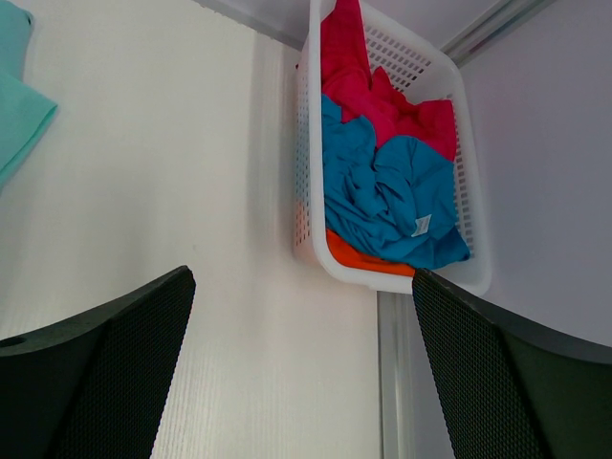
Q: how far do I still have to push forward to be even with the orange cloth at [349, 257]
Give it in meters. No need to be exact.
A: 0.14
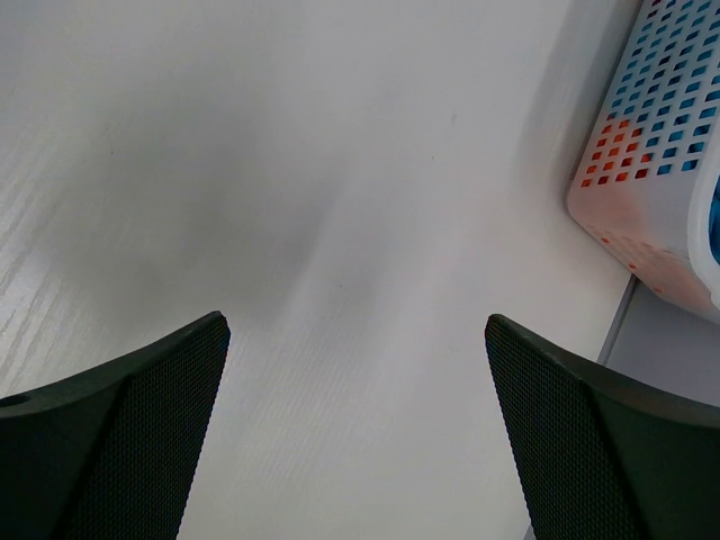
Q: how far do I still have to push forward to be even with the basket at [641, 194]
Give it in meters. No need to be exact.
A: 0.11
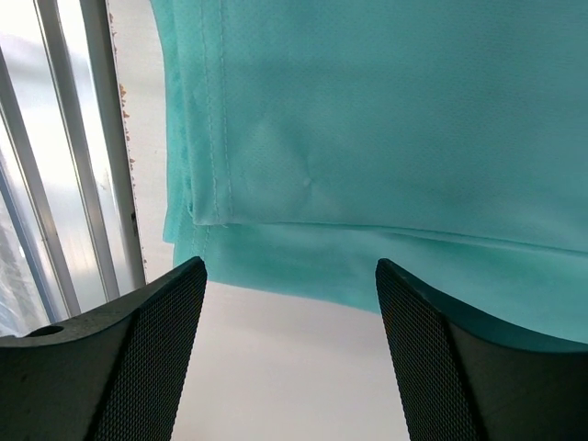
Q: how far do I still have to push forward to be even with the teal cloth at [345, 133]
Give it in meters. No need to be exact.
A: 0.04
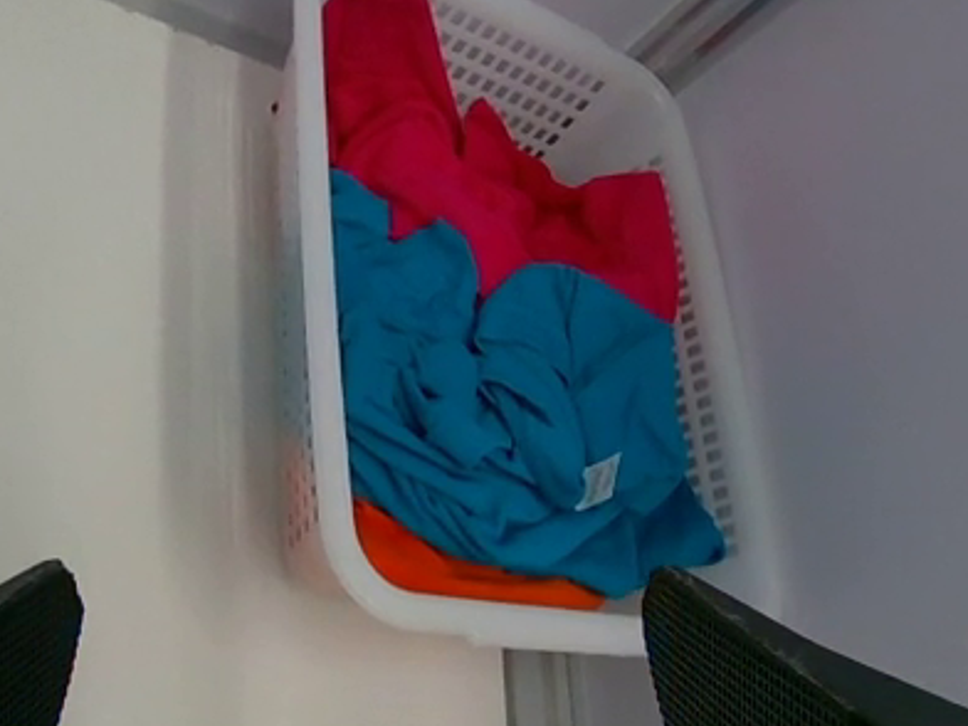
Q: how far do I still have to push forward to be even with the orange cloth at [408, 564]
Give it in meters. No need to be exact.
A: 0.14
